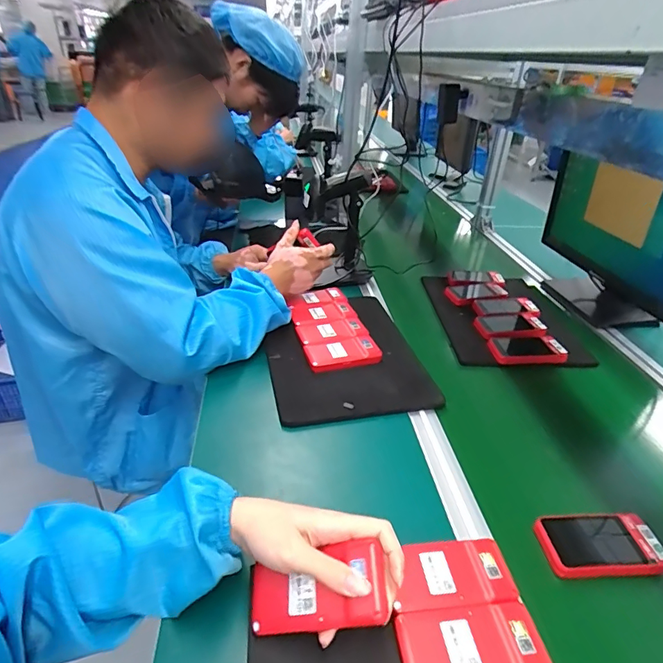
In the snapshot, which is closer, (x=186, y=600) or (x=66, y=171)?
(x=186, y=600)

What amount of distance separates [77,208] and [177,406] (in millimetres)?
396

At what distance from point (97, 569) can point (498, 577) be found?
1.189 feet

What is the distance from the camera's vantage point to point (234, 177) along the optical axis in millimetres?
1137

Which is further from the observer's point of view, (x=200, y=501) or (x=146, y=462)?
(x=146, y=462)

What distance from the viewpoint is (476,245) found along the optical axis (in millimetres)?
1468

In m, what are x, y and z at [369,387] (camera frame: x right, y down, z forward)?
(0.057, 0.084, 0.676)

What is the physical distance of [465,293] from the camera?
3.186 ft

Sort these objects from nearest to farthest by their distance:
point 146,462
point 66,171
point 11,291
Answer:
1. point 66,171
2. point 11,291
3. point 146,462

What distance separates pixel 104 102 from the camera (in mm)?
738

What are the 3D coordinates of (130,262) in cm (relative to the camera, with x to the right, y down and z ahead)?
(-28.7, -9.9, 64.1)

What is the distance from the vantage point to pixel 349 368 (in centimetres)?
72.1

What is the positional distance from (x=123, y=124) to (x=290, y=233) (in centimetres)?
34.5

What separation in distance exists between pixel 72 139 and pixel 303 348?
0.45 metres

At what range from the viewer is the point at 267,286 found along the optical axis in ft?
2.49

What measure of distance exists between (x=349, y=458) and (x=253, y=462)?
12.9 centimetres

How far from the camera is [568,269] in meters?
1.27

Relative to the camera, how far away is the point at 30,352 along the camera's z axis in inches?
30.73

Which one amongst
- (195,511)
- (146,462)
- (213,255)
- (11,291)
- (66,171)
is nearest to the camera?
(195,511)

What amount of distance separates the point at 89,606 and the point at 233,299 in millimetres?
460

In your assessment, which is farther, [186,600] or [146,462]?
[146,462]

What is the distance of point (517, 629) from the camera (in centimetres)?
38.4

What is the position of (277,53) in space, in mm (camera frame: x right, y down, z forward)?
(-145, -749, 1204)
